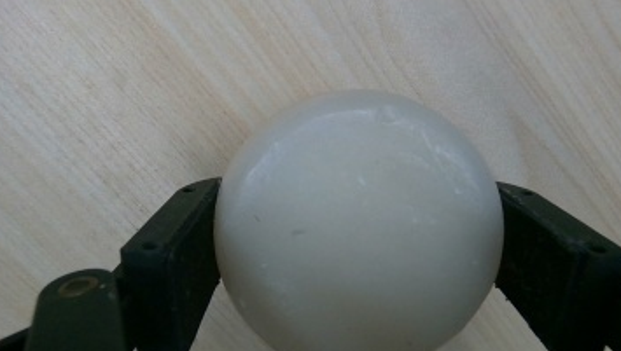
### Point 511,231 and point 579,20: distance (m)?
0.085

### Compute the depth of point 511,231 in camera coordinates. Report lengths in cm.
8.3

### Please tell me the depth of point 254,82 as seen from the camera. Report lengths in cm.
11.7

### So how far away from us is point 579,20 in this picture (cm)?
12.1

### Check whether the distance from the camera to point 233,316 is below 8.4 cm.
no

